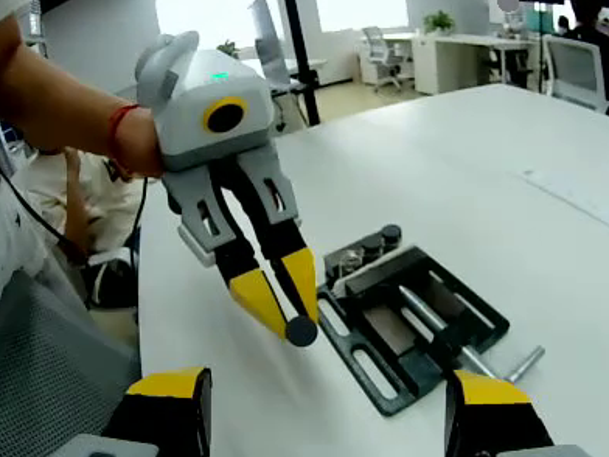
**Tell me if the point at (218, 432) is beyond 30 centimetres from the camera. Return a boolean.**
false

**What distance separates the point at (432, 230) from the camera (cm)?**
38.4 centimetres

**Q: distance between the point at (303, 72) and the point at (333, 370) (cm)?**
85.3 centimetres

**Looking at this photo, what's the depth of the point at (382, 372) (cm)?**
24.6 centimetres

